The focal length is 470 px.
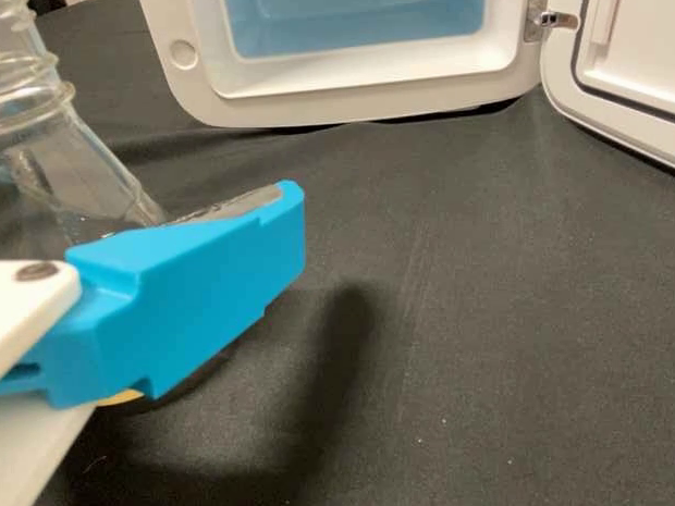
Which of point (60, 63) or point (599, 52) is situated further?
point (60, 63)

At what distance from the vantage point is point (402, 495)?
0.14 meters

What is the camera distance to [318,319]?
20.4 centimetres

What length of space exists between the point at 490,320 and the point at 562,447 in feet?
0.18

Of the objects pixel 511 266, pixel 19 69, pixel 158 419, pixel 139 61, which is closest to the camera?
pixel 19 69

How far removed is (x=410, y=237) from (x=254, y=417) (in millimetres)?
117

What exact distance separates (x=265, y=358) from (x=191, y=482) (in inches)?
2.02

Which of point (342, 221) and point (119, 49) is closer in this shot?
point (342, 221)

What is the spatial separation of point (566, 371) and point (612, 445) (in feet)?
0.09

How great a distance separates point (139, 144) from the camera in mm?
357

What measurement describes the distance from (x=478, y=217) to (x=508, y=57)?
144mm

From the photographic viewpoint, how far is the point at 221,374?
0.19 meters

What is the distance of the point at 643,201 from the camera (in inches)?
9.36

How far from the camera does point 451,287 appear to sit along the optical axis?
0.21m

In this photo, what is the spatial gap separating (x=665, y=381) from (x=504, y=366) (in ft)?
0.17

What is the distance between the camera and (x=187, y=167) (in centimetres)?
32.5

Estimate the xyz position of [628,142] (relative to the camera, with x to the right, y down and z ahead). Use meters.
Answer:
(0.163, -0.062, 0.269)

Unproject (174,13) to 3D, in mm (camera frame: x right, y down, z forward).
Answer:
(-102, -151, 303)

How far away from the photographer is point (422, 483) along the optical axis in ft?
0.48

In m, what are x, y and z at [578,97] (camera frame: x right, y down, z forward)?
(0.145, -0.094, 0.289)

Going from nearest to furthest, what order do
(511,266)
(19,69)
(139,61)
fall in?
(19,69)
(511,266)
(139,61)

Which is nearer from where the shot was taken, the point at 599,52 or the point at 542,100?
the point at 599,52

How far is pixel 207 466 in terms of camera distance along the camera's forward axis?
160 millimetres
